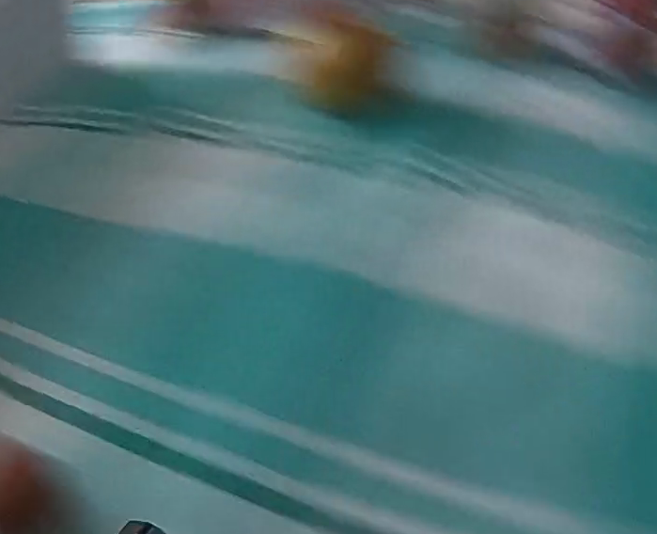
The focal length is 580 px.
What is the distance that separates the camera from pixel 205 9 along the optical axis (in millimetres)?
455

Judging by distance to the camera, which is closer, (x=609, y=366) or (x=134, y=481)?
(x=134, y=481)

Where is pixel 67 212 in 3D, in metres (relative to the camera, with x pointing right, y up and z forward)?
(-0.131, 0.031, 0.269)

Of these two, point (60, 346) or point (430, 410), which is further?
point (60, 346)

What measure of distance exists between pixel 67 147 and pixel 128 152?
51 millimetres

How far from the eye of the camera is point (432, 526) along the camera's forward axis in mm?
143

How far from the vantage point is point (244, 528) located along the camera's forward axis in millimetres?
144

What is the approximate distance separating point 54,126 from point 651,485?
15.21 inches

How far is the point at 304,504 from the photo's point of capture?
15.0 cm

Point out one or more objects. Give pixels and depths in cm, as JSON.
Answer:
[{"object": "small orange-brown fruit", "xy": [15, 490], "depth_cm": 13.6}]

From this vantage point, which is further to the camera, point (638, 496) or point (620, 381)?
point (620, 381)

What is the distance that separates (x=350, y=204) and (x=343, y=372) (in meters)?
0.10

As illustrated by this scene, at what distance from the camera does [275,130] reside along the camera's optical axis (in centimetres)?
31.6

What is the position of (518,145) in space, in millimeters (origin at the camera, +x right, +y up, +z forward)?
(101, 69, 301)

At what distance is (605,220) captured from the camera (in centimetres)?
24.7

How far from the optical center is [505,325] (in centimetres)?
19.8

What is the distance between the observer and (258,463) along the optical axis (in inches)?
6.30

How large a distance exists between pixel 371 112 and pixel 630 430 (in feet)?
0.76
